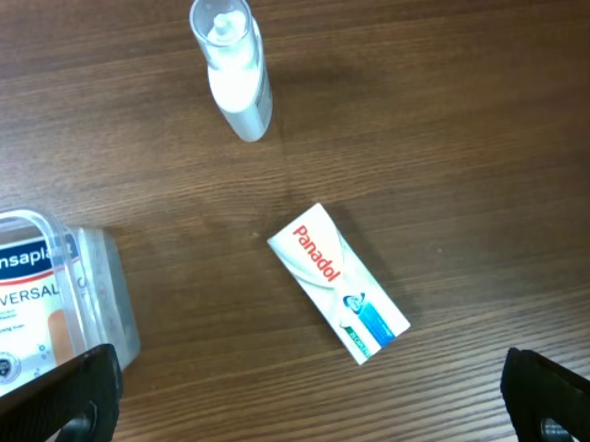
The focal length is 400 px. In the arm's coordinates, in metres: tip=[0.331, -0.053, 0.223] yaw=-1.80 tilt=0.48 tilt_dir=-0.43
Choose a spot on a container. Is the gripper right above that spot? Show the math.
Container: at (81, 271)
Where the gripper would land: (295, 276)
Error right in the picture ≈ -0.144 m
Error up in the picture ≈ 0.005 m
Picture right, in the arm's axes = (cos(yaw), sin(yaw)) = (cos(-1.80), sin(-1.80)) = (-0.227, -0.974)
Picture up, in the arm's axes = (-sin(yaw), cos(yaw)) = (0.974, -0.227)
Move = error right * picture right + error up * picture up = -0.144 * (-0.227, -0.974) + 0.005 * (0.974, -0.227) = (0.038, 0.139) m
New position = tip + move = (0.331, -0.053) + (0.038, 0.139) = (0.369, 0.086) m
Length of the move = sqrt(0.038^2 + 0.139^2) = 0.144 m
Lined up (within 0.02 m)? 0.144 >= 0.02, so no
